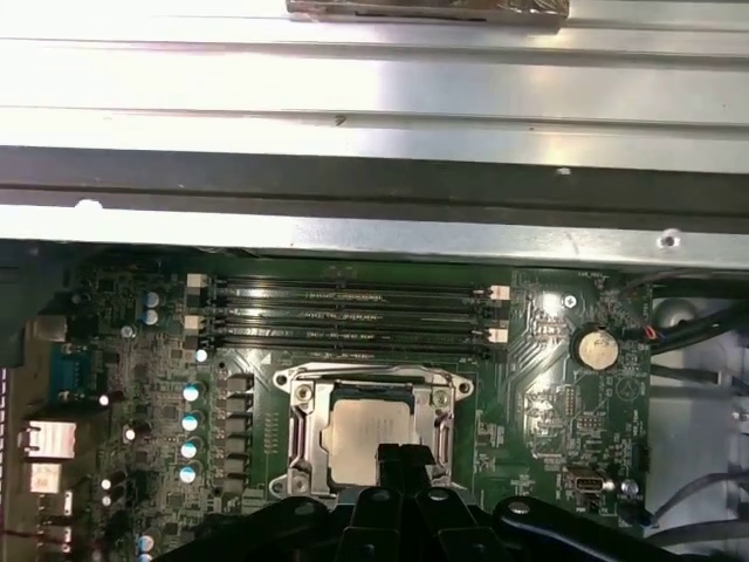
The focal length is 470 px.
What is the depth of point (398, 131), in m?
0.28
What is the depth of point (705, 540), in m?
0.19
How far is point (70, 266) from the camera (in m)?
0.21
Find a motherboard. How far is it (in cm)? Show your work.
Pixel: (229, 383)
Edges: (42, 405), (646, 413)
Apparent size = √((646 − 42)² + (413 − 405)²) = 604 px
True size ≈ 31.0 cm
Depth = focal length × true size / apparent size = 470 × 31.0 / 604 = 24.1 cm
